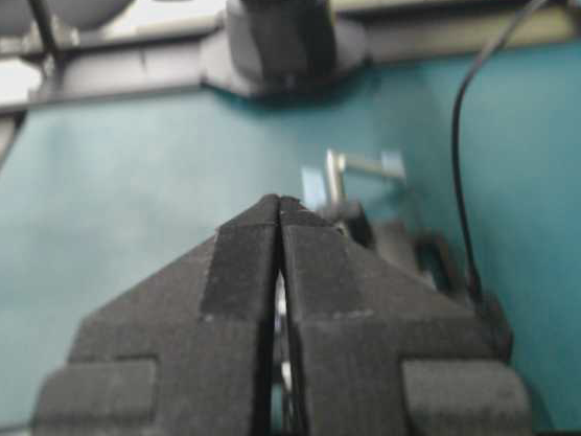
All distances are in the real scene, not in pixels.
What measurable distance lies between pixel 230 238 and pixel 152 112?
671 millimetres

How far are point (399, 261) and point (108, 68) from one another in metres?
0.522

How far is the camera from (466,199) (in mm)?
589

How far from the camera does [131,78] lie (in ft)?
2.696

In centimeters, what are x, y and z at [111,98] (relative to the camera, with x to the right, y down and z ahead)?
(-21.2, -14.1, 79.9)

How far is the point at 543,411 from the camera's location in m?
0.419

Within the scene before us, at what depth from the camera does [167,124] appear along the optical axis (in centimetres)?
73.8

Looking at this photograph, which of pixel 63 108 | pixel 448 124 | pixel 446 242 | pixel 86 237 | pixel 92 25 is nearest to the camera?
pixel 446 242

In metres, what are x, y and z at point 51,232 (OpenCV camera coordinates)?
(-0.214, 0.013, 0.604)

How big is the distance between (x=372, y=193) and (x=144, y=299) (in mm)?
521

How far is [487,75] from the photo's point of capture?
29.92 inches

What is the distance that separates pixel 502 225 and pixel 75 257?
357mm

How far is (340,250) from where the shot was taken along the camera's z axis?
0.116 metres

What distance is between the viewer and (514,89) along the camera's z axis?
0.730m

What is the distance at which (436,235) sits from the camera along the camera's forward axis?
54.0 cm

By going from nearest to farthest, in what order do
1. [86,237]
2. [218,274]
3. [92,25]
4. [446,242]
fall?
[218,274] < [446,242] < [86,237] < [92,25]

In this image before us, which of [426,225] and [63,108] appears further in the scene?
[63,108]

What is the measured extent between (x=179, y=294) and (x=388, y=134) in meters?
0.603

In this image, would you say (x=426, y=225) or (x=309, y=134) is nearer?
(x=426, y=225)

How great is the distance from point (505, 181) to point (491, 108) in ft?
0.425

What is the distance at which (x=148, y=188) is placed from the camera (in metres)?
0.644

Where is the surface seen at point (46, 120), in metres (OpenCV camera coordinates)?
(-0.280, -0.112, 0.772)

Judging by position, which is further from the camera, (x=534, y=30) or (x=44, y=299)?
(x=534, y=30)
